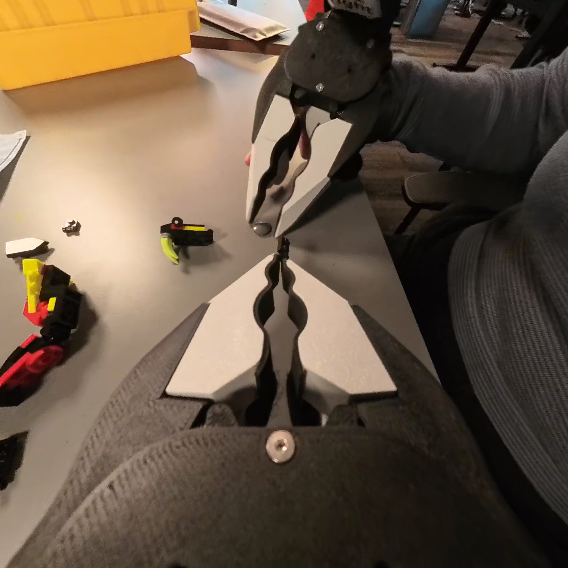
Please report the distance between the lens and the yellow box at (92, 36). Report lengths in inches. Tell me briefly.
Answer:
Depth: 12.2 inches.
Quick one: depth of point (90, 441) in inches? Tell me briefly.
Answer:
Its depth is about 2.1 inches.
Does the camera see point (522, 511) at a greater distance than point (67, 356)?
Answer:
yes
